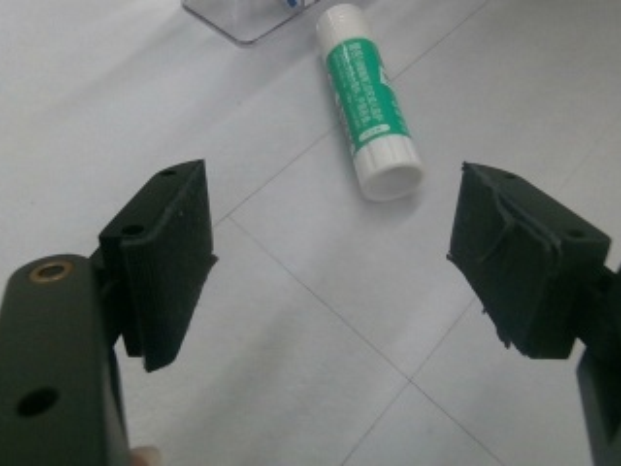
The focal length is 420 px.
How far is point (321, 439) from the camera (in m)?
0.13
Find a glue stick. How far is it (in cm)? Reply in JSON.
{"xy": [367, 103], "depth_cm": 16.8}
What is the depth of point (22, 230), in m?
0.17
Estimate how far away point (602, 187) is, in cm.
17.8
